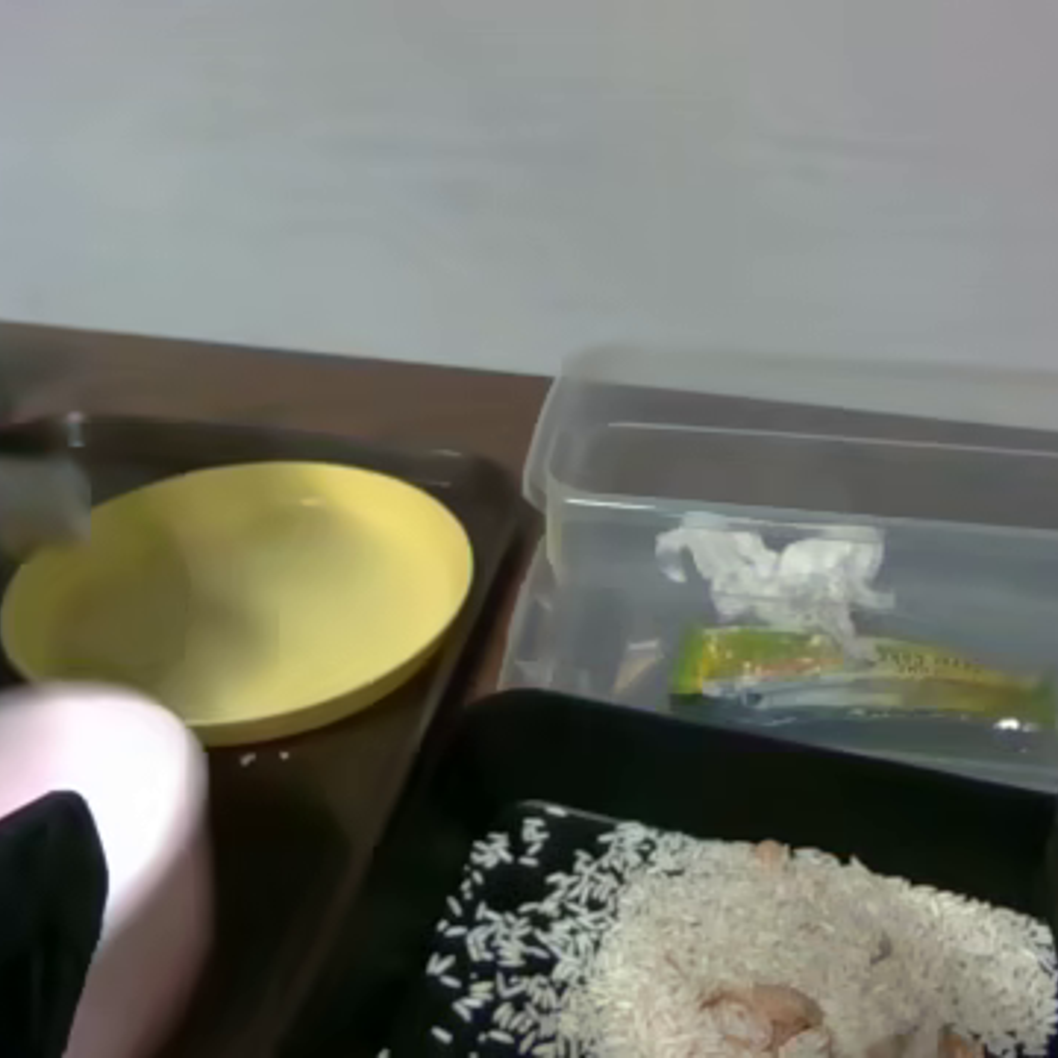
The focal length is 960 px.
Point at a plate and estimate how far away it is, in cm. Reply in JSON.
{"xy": [257, 589], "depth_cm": 40.8}
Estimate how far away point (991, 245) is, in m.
0.519
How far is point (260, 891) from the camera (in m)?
0.280
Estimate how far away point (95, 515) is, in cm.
42.1
